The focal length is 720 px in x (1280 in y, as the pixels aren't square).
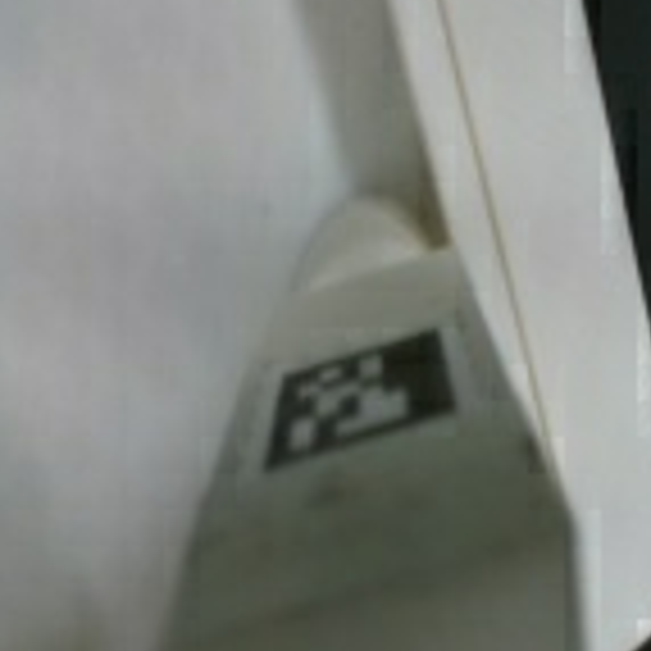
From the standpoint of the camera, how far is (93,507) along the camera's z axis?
0.15 meters

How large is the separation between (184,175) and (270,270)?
0.064 ft

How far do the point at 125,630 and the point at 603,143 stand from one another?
0.11m

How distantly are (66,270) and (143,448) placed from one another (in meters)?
0.03

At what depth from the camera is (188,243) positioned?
5.69 inches

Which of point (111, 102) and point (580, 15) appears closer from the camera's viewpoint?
point (580, 15)

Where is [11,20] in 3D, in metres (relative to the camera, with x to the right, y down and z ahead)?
(-0.057, -0.031, 0.139)

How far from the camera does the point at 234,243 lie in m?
0.14

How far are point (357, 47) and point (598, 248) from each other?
0.165 feet

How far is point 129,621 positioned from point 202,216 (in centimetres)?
5.2

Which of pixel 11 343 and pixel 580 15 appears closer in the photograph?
pixel 580 15

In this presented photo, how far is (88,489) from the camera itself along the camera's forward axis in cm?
15.2

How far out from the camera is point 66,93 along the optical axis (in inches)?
5.53

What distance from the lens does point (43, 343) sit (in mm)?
148

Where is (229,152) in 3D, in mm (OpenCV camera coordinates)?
(-18, -19, 142)

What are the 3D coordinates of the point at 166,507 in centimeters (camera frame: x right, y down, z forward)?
(-3.3, 2.1, 15.3)

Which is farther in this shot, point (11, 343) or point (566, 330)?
point (11, 343)

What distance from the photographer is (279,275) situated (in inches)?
5.71

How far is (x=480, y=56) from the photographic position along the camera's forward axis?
116mm

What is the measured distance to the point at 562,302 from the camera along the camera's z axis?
0.12 m
